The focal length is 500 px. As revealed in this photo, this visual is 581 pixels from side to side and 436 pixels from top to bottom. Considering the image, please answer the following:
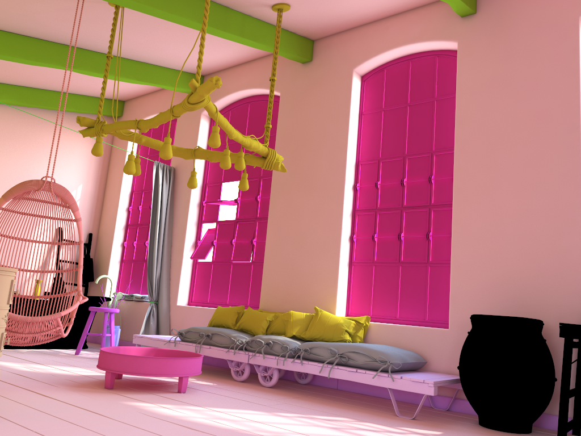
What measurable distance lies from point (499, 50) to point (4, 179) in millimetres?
6763

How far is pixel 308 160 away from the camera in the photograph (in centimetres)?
603

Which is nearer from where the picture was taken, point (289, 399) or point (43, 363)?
point (289, 399)

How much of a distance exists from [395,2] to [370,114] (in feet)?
3.99

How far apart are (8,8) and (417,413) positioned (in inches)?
203

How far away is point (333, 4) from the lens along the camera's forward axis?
525cm

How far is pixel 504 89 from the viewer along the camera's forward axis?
4.74 m

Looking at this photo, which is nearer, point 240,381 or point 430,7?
point 240,381

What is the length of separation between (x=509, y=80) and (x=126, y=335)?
6093mm

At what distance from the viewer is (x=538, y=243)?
4.30 m

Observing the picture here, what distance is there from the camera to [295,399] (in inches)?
169

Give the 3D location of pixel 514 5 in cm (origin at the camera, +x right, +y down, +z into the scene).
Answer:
(216, -210, 484)

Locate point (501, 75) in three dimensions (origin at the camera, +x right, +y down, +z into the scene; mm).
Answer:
(2007, -1414, 4791)

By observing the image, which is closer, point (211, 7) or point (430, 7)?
point (211, 7)

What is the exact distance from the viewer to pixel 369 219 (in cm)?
561

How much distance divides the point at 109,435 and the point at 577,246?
3732 millimetres

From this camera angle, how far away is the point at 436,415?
413 centimetres

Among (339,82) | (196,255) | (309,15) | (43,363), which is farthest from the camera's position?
(196,255)

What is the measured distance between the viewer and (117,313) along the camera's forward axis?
305 inches

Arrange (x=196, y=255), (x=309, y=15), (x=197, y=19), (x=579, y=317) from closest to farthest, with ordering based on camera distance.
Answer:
(x=579, y=317)
(x=197, y=19)
(x=309, y=15)
(x=196, y=255)

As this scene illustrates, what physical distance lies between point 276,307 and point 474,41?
355 cm

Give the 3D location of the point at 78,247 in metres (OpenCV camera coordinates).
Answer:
(-3.47, 0.38, 8.23)

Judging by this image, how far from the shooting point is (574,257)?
4116mm
